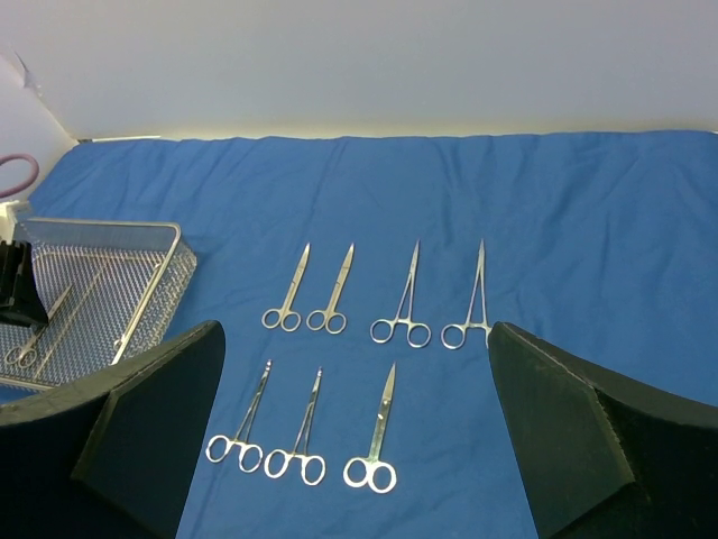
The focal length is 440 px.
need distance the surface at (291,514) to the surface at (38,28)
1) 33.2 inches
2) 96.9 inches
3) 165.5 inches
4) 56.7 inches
1) 33.2 inches
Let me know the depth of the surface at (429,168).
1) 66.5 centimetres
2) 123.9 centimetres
1) 66.5 centimetres
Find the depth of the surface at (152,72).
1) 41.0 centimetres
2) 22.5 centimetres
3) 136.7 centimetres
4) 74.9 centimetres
4) 74.9 centimetres
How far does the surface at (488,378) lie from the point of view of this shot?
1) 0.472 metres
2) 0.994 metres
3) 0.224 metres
1) 0.472 metres
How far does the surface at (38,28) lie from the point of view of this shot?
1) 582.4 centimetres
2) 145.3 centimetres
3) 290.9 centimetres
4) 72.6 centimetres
4) 72.6 centimetres
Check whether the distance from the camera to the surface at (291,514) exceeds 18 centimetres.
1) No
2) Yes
2) Yes
